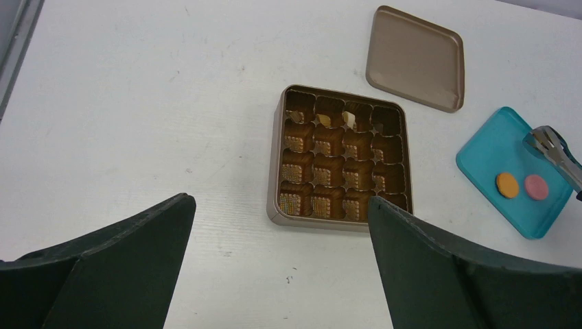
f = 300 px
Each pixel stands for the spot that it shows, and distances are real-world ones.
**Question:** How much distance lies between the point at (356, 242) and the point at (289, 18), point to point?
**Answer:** Approx. 0.386 m.

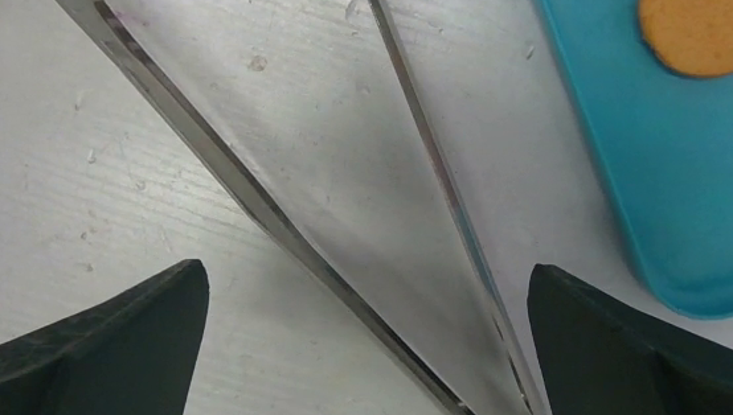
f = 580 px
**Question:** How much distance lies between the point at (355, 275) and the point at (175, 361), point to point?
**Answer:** Approx. 0.074 m.

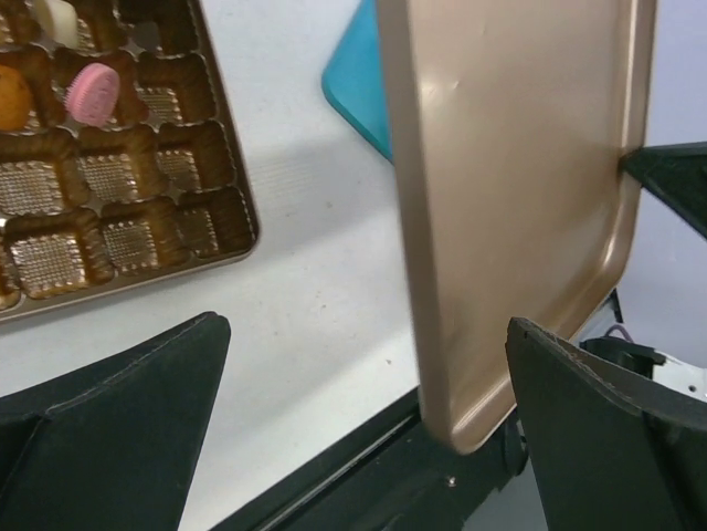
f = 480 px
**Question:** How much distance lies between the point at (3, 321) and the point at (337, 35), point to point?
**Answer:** Approx. 0.354 m.

